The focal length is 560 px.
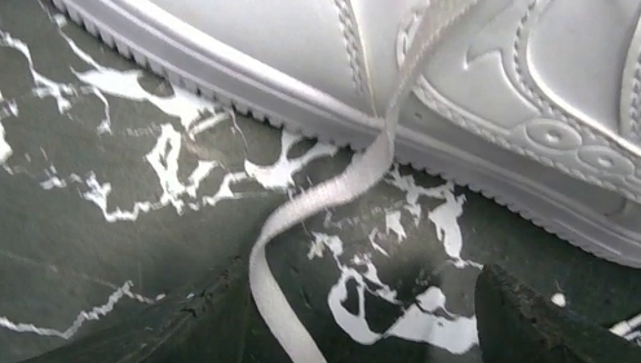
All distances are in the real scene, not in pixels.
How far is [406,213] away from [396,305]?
0.027m

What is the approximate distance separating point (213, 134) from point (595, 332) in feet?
0.357

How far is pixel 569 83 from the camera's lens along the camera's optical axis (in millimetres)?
100

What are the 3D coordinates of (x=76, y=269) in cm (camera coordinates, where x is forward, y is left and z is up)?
(15.0, 6.3, -2.3)

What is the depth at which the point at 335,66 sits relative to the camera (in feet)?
0.401

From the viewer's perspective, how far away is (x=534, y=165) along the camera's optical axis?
0.125 metres

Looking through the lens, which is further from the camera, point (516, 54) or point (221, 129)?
point (221, 129)

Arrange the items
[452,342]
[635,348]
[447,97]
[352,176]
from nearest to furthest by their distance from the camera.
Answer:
[635,348] < [447,97] < [352,176] < [452,342]

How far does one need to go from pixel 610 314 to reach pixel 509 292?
81mm

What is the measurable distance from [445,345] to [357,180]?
6.1cm

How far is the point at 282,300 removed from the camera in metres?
0.158

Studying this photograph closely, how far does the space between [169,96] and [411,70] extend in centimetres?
7.8

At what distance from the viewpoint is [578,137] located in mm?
106

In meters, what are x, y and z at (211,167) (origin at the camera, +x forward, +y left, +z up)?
(0.158, 0.030, 0.004)

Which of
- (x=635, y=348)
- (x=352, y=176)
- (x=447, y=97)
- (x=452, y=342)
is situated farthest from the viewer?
(x=452, y=342)

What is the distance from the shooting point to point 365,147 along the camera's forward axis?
0.155 meters

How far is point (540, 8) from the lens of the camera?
0.305ft

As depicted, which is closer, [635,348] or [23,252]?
[635,348]

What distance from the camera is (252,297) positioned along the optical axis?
15.5 cm

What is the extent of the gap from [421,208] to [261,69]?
66 mm

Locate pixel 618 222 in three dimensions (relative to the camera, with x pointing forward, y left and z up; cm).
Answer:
(13.5, -7.6, -1.0)

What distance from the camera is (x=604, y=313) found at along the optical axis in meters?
0.174

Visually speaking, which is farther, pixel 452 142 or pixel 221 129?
pixel 221 129
